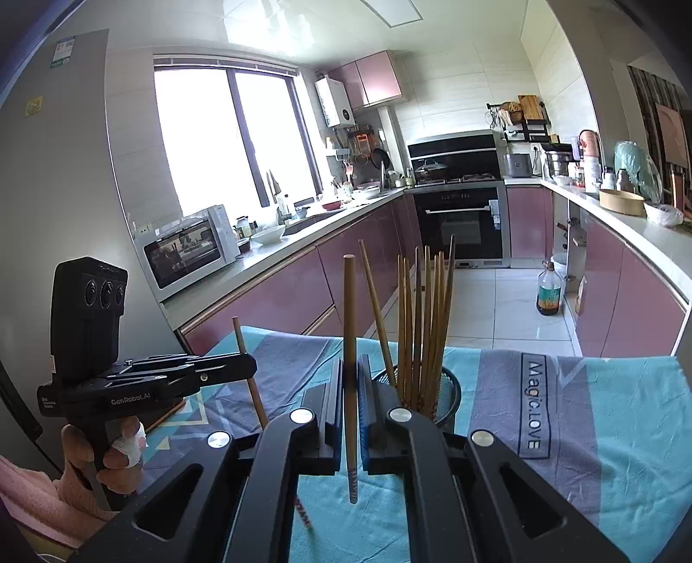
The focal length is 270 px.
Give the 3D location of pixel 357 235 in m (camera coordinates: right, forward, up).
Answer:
(0.060, 1.551, 0.383)

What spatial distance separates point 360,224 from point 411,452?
160.8 cm

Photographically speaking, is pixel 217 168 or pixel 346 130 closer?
pixel 217 168

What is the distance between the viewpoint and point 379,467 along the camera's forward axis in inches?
2.60

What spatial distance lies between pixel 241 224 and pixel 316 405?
5.236 feet

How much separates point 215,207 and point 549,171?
2155mm

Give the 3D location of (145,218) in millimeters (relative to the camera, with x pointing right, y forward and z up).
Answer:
(-956, 948, 389)

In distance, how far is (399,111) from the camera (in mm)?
2273

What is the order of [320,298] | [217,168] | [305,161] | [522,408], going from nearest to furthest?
1. [522,408]
2. [320,298]
3. [217,168]
4. [305,161]

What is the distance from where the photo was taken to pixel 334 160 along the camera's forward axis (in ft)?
7.305

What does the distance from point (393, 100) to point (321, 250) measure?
6.658 feet

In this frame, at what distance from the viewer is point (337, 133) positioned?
7.343ft

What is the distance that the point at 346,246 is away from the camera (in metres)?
1.442

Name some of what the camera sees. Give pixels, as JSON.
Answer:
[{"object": "black mesh holder", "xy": [447, 396]}]

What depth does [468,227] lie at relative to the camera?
208.7cm

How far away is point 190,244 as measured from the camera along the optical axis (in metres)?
0.839

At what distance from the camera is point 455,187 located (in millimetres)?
1964

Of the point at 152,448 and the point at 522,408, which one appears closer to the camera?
the point at 522,408
